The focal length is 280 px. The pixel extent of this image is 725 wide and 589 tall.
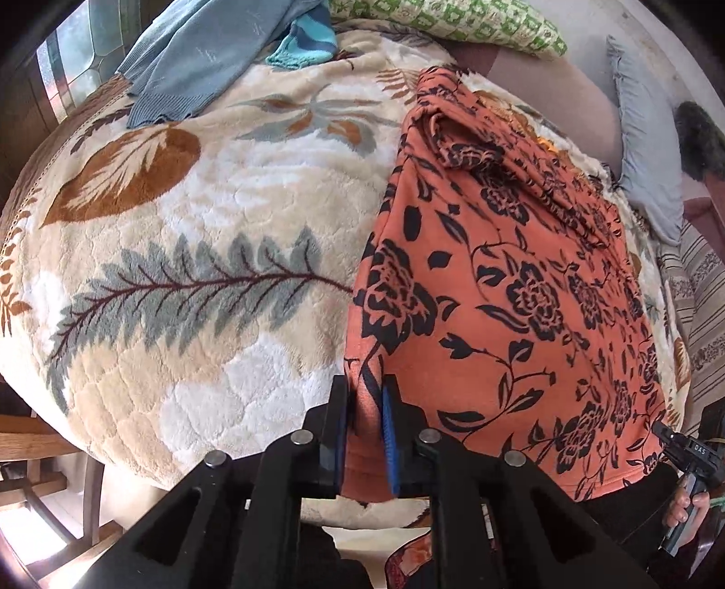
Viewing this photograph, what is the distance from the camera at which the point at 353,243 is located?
172 mm

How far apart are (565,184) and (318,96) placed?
34.6 cm

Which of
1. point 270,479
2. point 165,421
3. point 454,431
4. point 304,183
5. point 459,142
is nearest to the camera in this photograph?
point 270,479

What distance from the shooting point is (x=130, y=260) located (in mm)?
132

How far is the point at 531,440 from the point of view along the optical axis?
0.153 meters

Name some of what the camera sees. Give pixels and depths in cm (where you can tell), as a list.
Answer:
- grey cushion [644,148]
- leaf-patterned blanket [202,252]: 14.8 cm
- wooden chair [38,458]
- green patterned pillow [453,20]

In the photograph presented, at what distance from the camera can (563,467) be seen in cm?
14.9

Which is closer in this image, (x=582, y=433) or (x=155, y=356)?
(x=155, y=356)

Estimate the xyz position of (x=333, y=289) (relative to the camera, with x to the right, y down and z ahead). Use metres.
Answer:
(-0.017, -0.003, 0.158)

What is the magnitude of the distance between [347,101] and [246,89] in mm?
112

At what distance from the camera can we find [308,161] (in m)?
0.183

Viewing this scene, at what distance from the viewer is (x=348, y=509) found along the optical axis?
0.431 ft

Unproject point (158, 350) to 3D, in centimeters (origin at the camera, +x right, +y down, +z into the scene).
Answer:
(-11.3, 2.9, 12.3)

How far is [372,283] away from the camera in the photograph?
14.5 cm

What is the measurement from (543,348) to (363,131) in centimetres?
24.1

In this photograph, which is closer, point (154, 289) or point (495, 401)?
point (154, 289)

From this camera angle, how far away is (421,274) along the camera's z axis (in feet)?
0.561

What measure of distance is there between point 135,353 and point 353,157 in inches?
7.73
